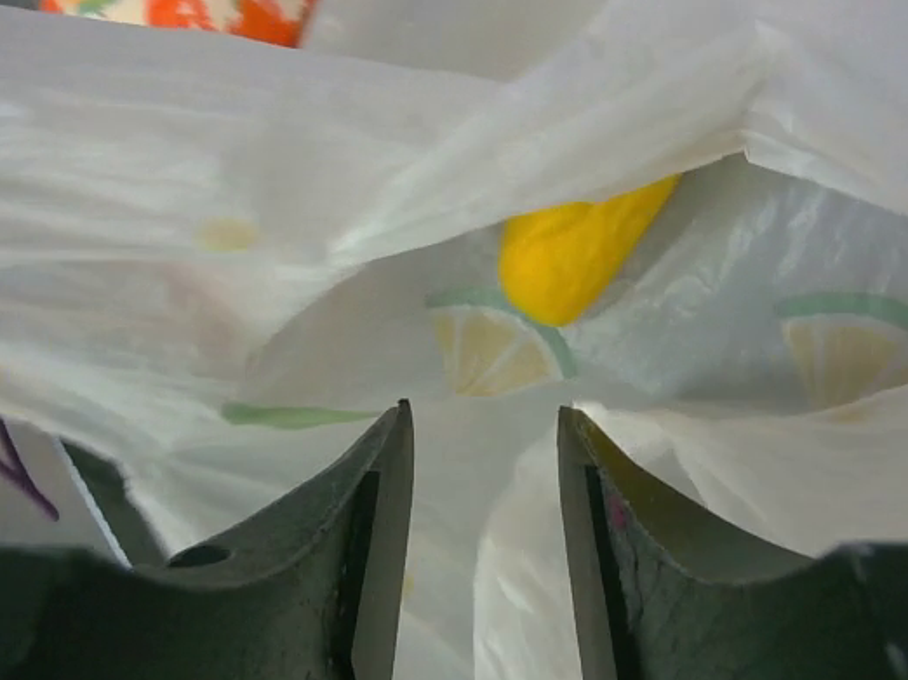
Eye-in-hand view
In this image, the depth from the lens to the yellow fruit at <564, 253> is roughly 24 cm.
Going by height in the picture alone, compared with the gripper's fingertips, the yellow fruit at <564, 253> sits higher.
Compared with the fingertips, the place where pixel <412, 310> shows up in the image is higher.
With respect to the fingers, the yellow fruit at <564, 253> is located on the right.
